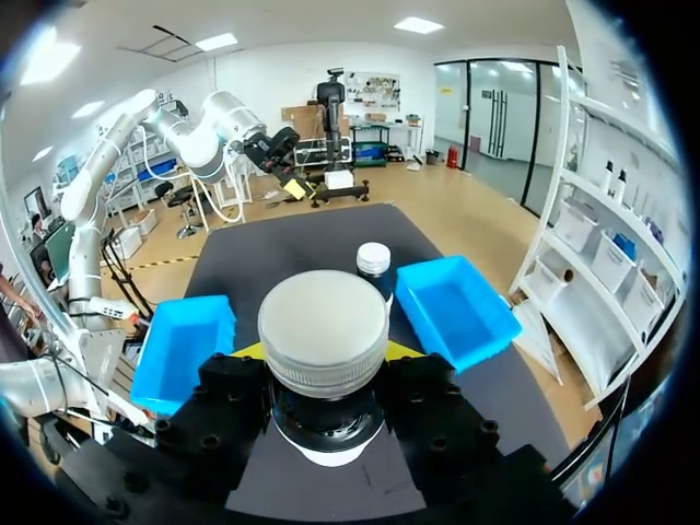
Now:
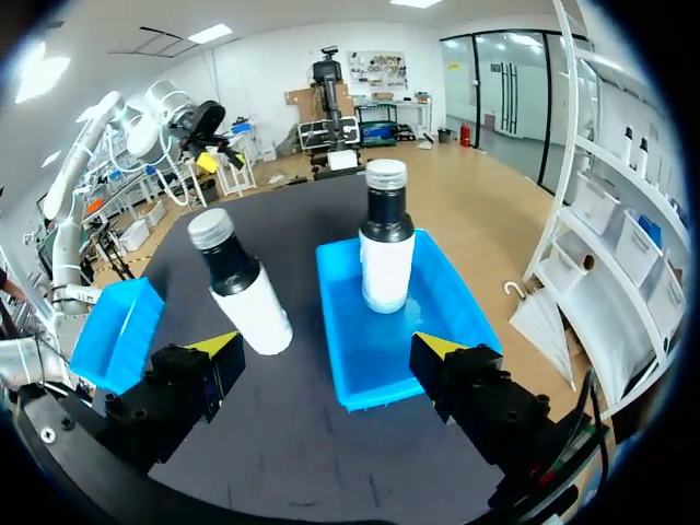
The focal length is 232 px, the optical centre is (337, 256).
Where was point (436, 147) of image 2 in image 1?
[424, 168]
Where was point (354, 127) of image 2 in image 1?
[348, 147]
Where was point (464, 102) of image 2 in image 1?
[453, 125]
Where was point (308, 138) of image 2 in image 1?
[305, 156]
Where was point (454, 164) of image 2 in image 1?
[441, 186]
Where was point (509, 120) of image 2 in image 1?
[496, 144]
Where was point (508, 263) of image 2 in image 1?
[495, 278]
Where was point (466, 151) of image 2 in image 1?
[452, 173]
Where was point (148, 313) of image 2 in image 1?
[228, 331]
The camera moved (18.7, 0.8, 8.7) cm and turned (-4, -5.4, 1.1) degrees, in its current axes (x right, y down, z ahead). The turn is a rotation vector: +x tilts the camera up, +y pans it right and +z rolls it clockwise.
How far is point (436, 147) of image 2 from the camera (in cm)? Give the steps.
Match in image 1: (424, 168)
Lens distortion: too large to triangulate
Depth by eye ≈ 333.6 cm
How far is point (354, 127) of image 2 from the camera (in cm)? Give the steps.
Match in image 1: (348, 147)
Lens distortion: too large to triangulate
Depth by eye ≈ 323.6 cm
